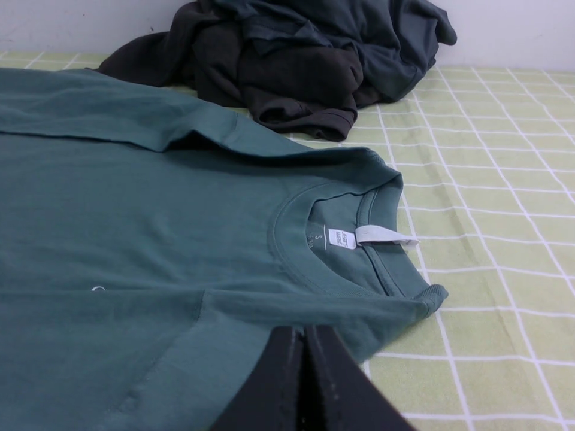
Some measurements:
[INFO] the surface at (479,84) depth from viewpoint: 0.69 m
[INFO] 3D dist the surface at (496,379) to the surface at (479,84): 0.48 m
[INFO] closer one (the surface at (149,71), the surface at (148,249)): The surface at (148,249)
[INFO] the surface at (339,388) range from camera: 0.09 m
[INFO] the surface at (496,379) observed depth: 0.30 m
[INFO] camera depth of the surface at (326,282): 0.34 m
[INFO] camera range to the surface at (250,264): 0.36 m
